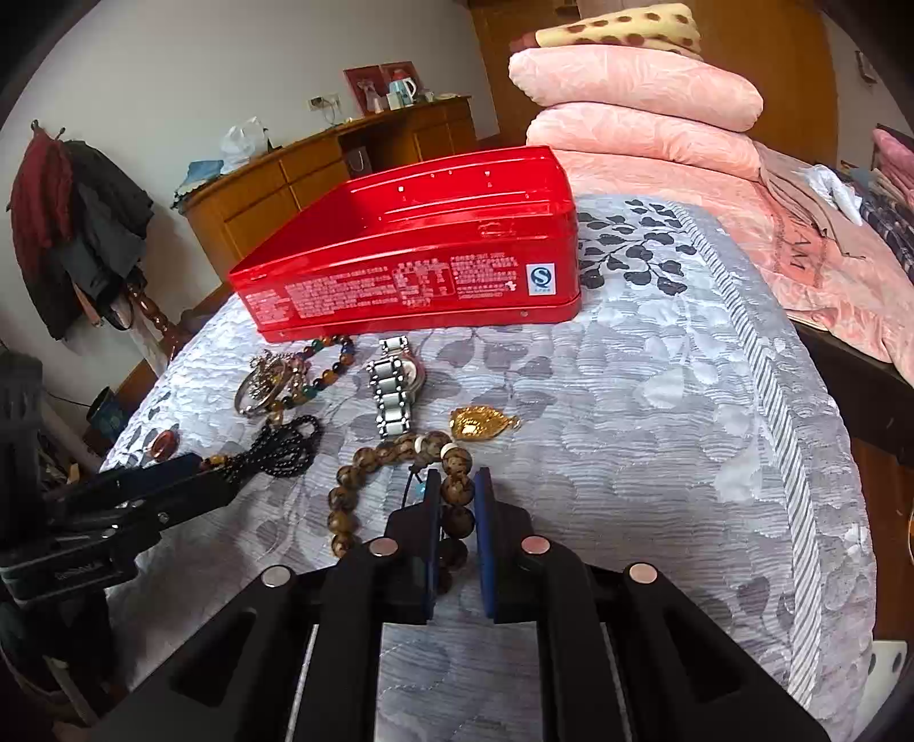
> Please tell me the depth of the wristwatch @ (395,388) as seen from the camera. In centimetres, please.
Approx. 16.6 centimetres.
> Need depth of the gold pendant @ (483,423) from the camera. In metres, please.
Approx. 0.157 metres.
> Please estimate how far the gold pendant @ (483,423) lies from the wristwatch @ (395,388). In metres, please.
Approx. 0.045 metres.
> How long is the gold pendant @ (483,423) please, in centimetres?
Approx. 3.2 centimetres.
